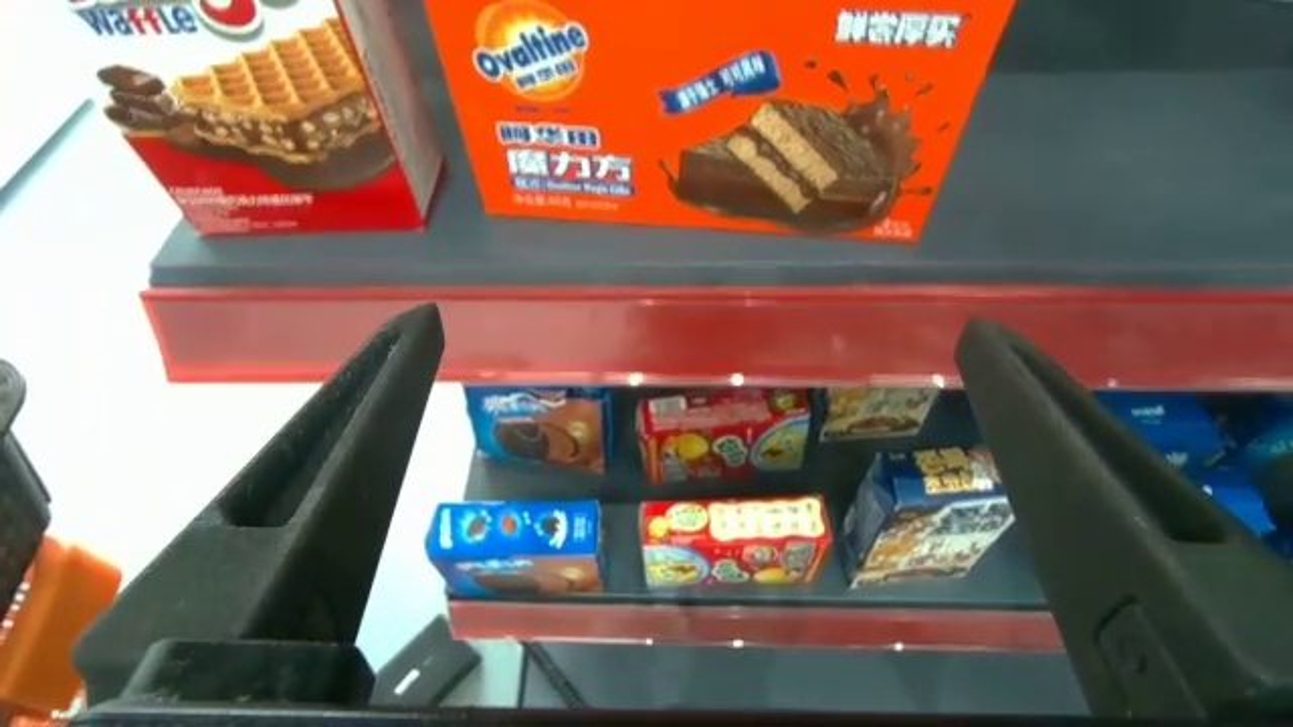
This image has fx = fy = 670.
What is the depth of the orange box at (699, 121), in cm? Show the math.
Physical size ≈ 14.8 cm
Edge pixels: (461, 121), (962, 121)
Size in the image = 962 − 461 = 501 px
Distance from the camera = focal length × physical size / size in the image = 670 × 14.8 / 501 = 19.8 cm
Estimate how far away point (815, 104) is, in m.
0.185
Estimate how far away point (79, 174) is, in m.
1.532
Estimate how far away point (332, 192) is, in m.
0.229
